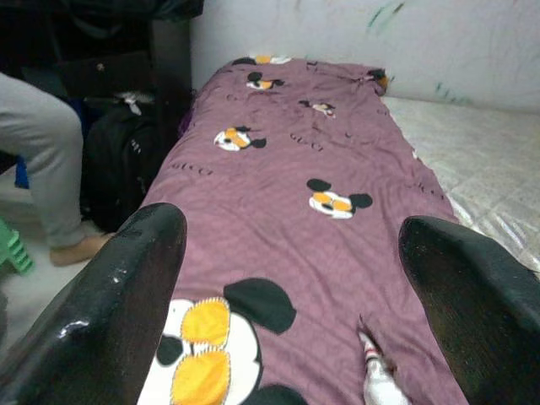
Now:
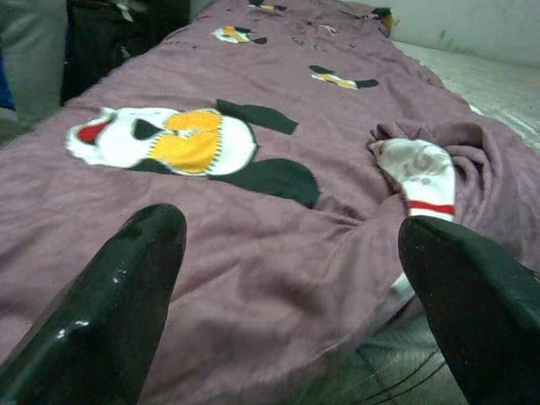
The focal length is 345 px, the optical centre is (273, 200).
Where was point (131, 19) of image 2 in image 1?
[138, 111]
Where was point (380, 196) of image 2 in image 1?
out of view
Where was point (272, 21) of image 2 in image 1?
[270, 108]
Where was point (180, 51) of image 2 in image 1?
[187, 183]
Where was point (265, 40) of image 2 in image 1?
[265, 141]
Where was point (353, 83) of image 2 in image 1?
[348, 201]
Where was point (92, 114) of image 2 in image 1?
hidden
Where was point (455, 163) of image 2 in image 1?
out of view
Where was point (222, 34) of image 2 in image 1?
[224, 138]
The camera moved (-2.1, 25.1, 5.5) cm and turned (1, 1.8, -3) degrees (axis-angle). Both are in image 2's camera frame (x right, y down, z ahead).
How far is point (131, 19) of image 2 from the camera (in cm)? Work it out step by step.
Same point in image 1: (138, 111)
Lens distortion: small
With the camera's turn undone = (138, 111) rotated by (-1, -1.8, 3) degrees = (131, 109)
Shift in y = 109 − 19 = 90 px
Pixels from centre = 109 − 200 = -91 px
Depth = (focal length × move down − pixels from centre × move ahead) / shift = (345 × 25.1 − (-91) × 5.5) / 90 = (8659.5 − (-500.5)) / 90 = 9160 / 90 = 101.8 cm
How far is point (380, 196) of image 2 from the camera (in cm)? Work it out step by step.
Same point in image 1: out of view, so can't triangulate
Depth ≈ 29.8 cm
